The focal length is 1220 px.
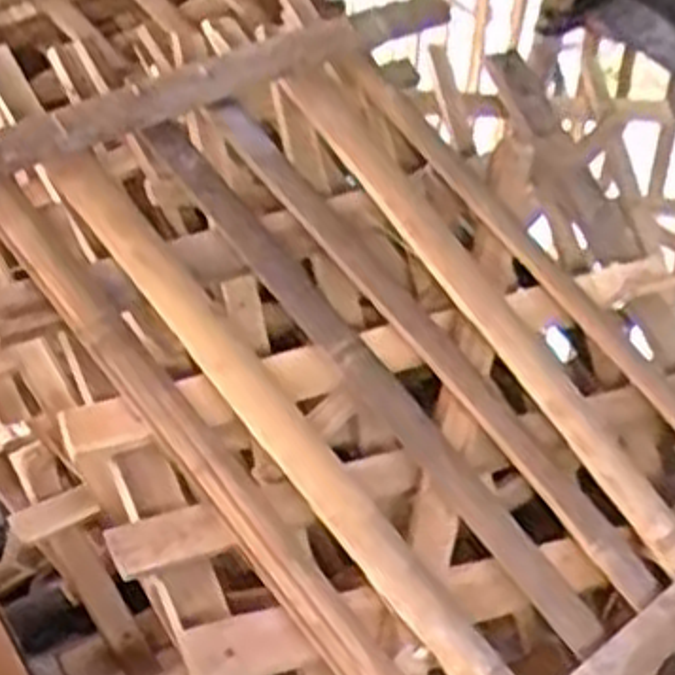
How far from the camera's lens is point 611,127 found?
112.7 cm

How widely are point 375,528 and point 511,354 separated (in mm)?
181

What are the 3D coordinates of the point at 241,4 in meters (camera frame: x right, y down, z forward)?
(-0.092, -0.306, 1.172)

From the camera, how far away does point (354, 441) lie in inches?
32.91

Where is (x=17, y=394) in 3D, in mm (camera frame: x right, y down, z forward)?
(-220, 38, 824)

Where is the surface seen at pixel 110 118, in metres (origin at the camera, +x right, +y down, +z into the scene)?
(-0.158, -0.152, 0.858)

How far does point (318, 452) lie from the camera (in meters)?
0.784

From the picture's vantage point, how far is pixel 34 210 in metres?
0.810

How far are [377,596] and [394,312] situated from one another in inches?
7.54

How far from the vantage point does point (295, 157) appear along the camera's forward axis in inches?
36.74

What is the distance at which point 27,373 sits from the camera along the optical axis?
2.505 ft

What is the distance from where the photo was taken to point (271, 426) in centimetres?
78.8

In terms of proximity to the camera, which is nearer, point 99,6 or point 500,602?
point 500,602

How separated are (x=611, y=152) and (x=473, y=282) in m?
0.302

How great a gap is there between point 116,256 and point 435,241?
0.785 feet

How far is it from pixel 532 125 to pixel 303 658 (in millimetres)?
506

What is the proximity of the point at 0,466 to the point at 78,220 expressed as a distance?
0.557 ft

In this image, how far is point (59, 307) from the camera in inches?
30.13

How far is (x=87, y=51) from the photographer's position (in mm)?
959
